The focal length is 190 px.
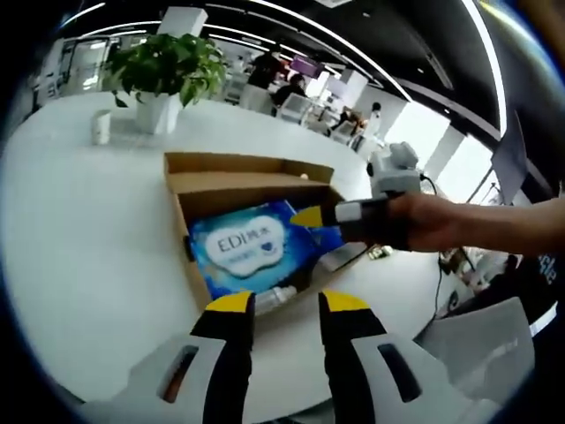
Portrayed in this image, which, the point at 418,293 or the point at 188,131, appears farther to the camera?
the point at 188,131

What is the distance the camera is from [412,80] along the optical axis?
3.302 meters

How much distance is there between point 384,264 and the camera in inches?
16.23

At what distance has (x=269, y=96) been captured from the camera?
8.181 feet

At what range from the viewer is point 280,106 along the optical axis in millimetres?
2505

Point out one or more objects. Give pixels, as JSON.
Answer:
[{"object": "bench", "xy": [89, 230]}, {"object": "potted plant", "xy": [163, 66]}, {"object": "small white cup", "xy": [101, 126]}]

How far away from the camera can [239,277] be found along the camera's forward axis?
0.208 m

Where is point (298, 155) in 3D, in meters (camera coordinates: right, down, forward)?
(0.037, -0.214, 0.689)

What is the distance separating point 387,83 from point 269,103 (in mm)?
4793

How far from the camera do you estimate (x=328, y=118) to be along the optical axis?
12.392ft

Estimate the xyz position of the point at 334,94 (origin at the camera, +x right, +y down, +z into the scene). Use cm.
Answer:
(100.0, -258.1, 349.3)

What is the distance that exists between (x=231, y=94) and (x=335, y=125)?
72.73 inches

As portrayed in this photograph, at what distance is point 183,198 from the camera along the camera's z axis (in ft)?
0.640

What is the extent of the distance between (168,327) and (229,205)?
0.182 meters

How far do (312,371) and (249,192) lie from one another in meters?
0.263

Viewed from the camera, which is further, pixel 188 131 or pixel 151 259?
pixel 188 131

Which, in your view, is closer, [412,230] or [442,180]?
[412,230]

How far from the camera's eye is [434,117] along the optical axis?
12.321 feet
